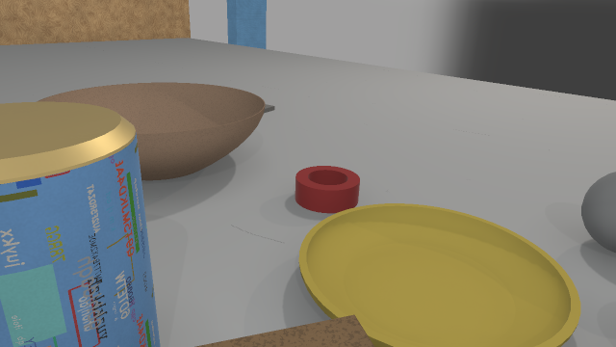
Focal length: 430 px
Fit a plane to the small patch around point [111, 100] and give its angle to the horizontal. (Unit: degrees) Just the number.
60
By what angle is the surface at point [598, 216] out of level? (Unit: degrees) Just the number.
90
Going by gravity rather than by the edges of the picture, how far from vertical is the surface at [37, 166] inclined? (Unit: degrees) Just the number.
45
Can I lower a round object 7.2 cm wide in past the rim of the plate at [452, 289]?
yep
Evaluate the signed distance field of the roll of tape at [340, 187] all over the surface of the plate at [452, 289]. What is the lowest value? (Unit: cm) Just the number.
2.9
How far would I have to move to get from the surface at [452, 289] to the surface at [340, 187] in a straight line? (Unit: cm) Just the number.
11.5
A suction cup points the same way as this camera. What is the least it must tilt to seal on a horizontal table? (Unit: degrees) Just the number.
68
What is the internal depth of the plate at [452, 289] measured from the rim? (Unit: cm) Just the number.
1.7
